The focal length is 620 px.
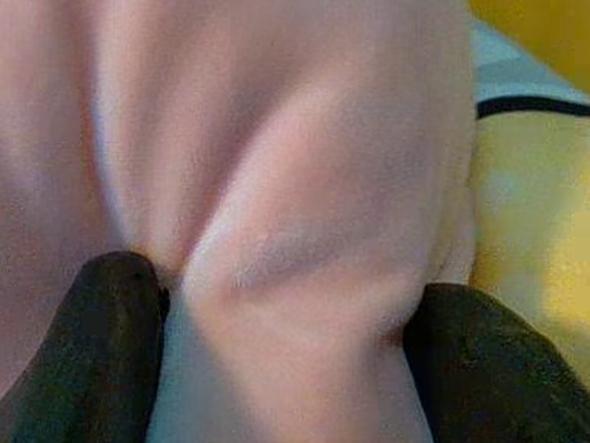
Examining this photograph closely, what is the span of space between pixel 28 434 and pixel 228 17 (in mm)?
55

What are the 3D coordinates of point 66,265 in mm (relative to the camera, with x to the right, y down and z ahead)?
(-35, 7, 92)

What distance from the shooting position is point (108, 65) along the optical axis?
83 millimetres

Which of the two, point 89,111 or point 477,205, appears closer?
point 89,111

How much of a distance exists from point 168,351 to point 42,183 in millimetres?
30

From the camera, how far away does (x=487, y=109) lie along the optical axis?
146 mm

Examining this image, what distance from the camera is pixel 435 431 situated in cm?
8.7

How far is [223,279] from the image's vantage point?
87mm

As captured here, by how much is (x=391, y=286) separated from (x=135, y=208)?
1.52 inches

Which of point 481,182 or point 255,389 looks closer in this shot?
point 255,389

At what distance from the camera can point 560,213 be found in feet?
0.412

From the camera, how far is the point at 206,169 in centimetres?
8.8

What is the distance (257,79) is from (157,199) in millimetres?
22

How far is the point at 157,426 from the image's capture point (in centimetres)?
8.0

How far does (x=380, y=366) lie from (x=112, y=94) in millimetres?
52

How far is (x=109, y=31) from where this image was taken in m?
0.081

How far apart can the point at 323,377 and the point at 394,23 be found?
0.049 m

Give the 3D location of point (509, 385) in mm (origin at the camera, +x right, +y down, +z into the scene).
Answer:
(24, 19, 73)

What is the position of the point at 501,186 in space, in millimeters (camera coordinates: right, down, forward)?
(41, -7, 131)

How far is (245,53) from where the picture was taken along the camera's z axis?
0.083m
